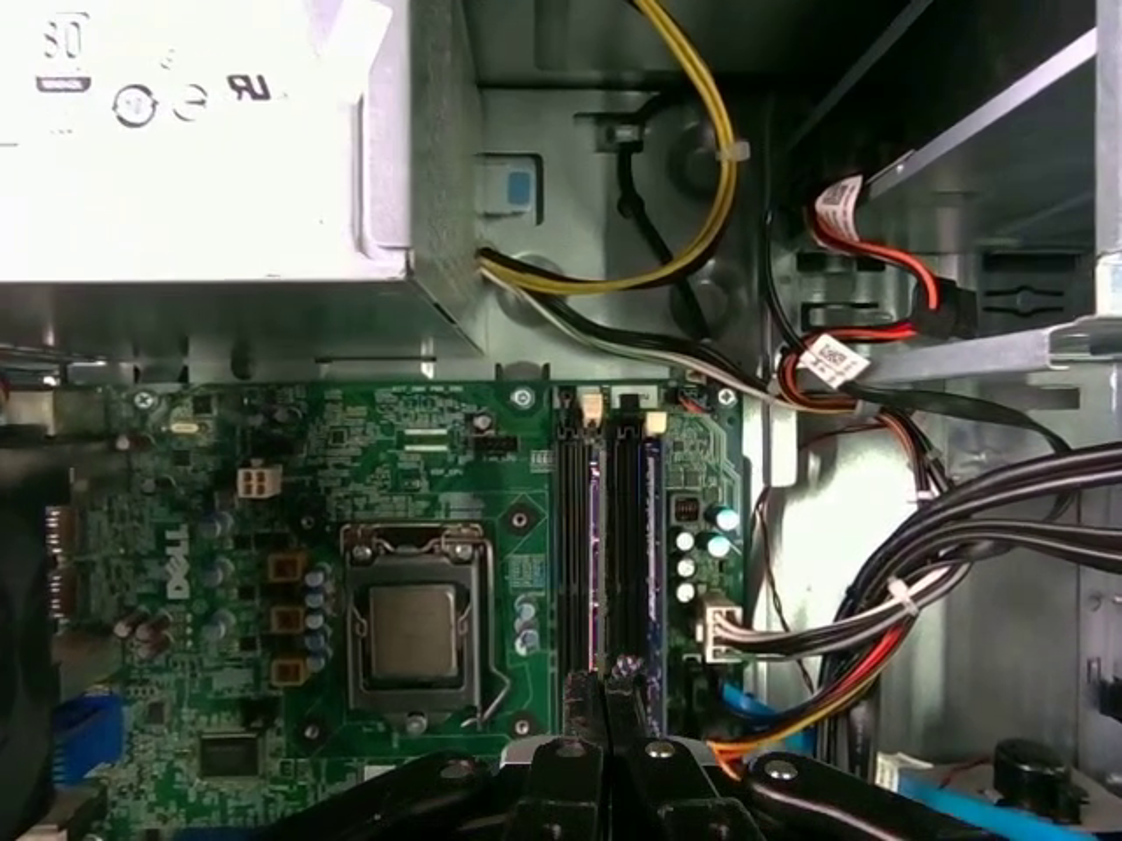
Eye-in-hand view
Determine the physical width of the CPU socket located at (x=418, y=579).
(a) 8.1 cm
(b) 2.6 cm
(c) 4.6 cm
(c)
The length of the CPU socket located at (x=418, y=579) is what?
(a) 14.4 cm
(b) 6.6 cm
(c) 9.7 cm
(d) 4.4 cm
(b)
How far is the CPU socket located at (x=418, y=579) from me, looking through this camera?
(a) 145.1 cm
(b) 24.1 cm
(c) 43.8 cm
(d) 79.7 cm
(b)
